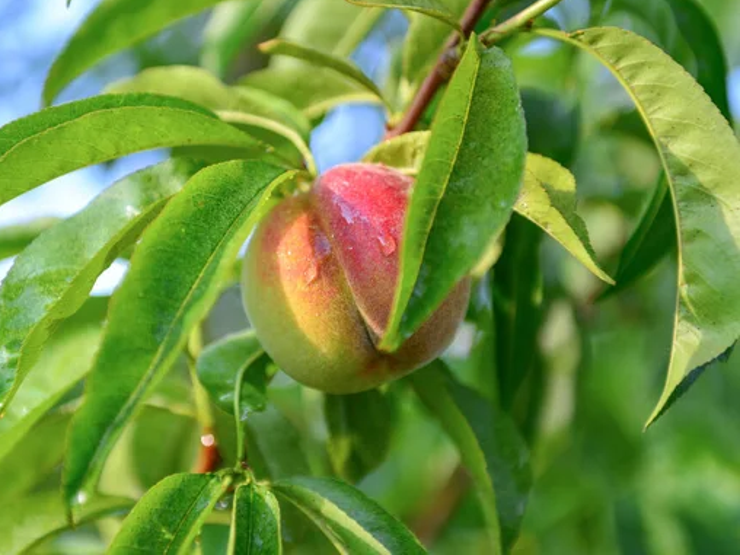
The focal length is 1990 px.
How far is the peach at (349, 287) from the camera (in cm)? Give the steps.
Opposite edges: (294, 194), (404, 375)
Actual size ≈ 5.3 cm
Size in pixels = √((404 − 294)² + (375 − 194)²) = 212 px
Depth = focal length × actual size ÷ size in pixels = 1990 × 5.3 ÷ 212 = 49.8 cm
